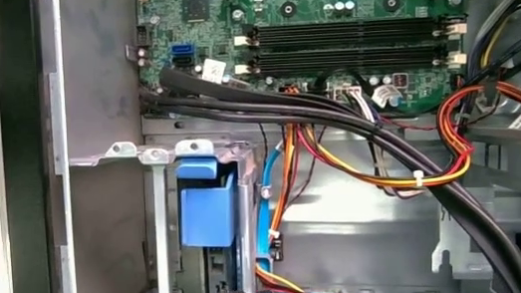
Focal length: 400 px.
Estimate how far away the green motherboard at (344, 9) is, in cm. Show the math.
True size ~ 24.4 cm
Edges: (137, 9), (464, 9)
Apparent size = 464 - 137 = 327 px
Depth = focal length * true size / apparent size = 400 * 24.4 / 327 = 29.8 cm
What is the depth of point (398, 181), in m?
0.216
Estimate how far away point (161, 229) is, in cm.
18.1
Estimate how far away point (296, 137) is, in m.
0.252
